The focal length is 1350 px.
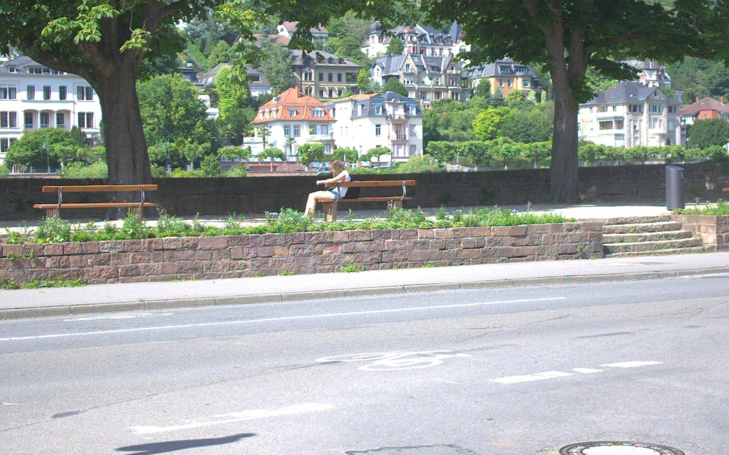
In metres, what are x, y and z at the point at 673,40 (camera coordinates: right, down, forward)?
(7.93, -4.76, 34.64)

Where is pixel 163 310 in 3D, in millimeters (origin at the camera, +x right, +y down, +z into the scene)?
(-2622, 1078, 17647)

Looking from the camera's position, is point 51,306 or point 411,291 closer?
point 51,306

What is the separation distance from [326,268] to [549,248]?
15.4ft

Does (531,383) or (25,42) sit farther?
(25,42)

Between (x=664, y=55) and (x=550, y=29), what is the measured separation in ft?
16.1

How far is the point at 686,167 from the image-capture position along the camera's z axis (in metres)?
29.5

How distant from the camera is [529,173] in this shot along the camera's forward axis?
37.1 metres

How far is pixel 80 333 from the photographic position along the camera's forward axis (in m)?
14.1

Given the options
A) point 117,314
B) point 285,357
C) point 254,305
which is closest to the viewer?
point 285,357

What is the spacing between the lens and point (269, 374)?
10.6 m

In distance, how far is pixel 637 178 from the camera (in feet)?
120

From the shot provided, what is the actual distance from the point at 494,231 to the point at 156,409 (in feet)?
50.1

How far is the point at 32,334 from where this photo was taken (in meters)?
14.0

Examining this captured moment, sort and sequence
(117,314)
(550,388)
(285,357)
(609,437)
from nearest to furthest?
(609,437) < (550,388) < (285,357) < (117,314)

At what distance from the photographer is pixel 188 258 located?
21.0m

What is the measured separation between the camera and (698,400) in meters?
9.40

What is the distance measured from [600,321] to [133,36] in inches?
660

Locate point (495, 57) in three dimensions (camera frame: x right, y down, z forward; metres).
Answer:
(3.86, -4.96, 39.60)

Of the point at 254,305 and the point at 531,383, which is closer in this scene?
the point at 531,383

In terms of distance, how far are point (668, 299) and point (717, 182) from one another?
2030cm

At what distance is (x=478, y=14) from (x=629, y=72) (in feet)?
16.3

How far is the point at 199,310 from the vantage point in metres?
17.6
